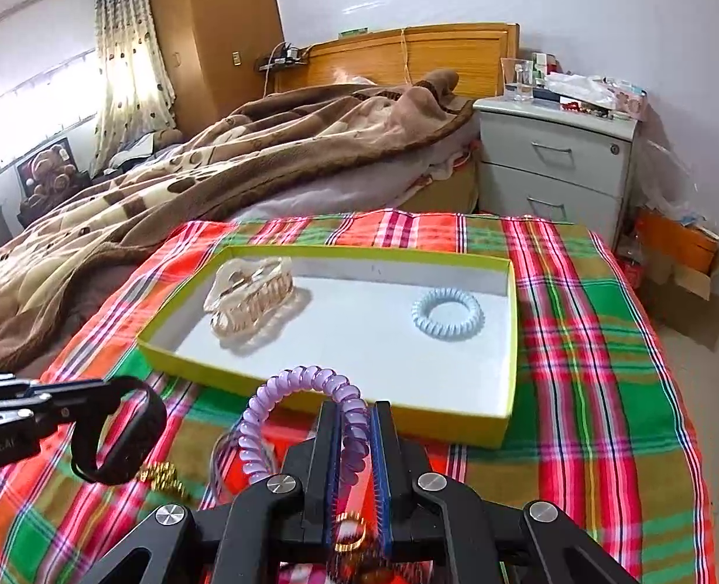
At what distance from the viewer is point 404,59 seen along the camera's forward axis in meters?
1.249

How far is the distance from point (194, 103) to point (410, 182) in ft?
5.990

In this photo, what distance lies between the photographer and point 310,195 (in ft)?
2.086

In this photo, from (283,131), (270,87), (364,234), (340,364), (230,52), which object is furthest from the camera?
(270,87)

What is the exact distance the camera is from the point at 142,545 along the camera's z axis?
0.046 m

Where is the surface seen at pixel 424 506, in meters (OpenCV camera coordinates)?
(0.014, 0.046, 0.068)

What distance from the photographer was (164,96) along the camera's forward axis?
2014 millimetres

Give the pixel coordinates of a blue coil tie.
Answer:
(446,313)

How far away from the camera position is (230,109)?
178.0cm

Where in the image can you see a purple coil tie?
(295,392)

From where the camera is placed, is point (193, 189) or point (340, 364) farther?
point (193, 189)

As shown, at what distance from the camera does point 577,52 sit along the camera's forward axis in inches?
33.53

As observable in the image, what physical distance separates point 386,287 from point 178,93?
2472 millimetres

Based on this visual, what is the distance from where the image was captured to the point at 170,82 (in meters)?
1.960

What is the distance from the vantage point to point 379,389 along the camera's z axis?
0.227 meters

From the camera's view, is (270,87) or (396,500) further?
(270,87)

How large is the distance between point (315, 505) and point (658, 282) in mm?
1159

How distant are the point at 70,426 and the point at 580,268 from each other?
1.604ft

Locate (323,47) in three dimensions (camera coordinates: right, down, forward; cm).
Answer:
(-17.3, -125.3, 152.2)

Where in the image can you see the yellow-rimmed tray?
(506, 398)
